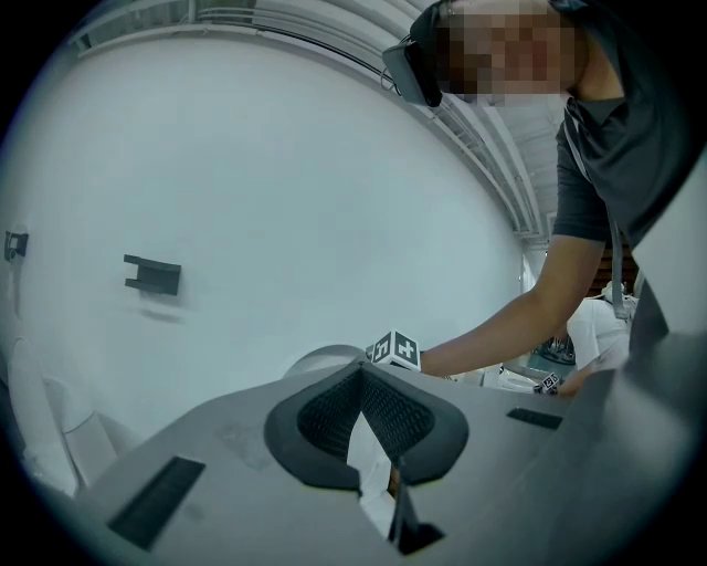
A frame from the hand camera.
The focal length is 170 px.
Camera distance of the spot at pixel (x=456, y=165)?
117.0 cm
The bare wall at (x=276, y=220) is how far from the camera?
52.8 cm
